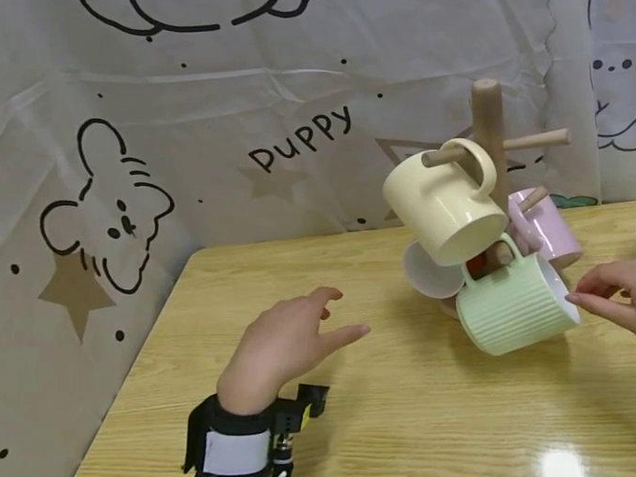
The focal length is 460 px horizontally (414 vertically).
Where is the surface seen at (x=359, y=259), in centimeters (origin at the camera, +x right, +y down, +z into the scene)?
(6.0, 3.4, 67.2)

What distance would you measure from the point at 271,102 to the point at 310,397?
1.194ft

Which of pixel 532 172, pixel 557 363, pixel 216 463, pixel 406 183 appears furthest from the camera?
pixel 532 172

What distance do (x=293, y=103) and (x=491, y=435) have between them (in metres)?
0.45

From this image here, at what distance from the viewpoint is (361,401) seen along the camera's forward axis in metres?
0.51

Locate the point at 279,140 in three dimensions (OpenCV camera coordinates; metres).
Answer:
(-0.047, -0.137, 0.603)

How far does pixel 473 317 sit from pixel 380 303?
18.4cm

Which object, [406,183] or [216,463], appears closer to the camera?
[216,463]

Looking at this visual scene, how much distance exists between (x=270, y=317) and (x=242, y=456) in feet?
0.36

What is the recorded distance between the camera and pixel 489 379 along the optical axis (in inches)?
18.79

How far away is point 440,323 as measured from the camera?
1.795 ft

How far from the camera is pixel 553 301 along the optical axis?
0.39 metres

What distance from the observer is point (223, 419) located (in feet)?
1.13

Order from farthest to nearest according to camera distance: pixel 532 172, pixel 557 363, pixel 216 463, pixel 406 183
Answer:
pixel 532 172 → pixel 557 363 → pixel 406 183 → pixel 216 463

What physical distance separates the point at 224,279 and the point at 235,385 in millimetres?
382

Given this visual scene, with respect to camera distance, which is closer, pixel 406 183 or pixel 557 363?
pixel 406 183

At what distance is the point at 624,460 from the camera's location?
37.9cm

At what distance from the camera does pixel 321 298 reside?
1.391ft

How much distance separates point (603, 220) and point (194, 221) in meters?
0.60

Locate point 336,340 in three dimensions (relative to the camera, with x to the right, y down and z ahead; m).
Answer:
(0.016, 0.093, 0.393)

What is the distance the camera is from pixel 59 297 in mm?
557

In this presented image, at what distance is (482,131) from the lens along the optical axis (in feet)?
1.22
